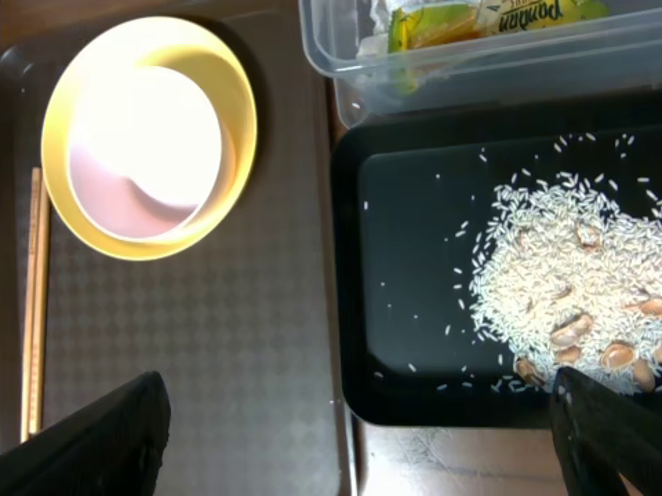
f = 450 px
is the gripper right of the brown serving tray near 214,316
Yes
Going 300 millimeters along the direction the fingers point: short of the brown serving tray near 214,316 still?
No
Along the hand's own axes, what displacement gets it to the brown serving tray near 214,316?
Left: 104 millimeters / down: 117 millimeters / forward: 213 millimeters
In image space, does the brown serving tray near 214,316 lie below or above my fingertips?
Above
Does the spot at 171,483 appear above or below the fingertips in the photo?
Below
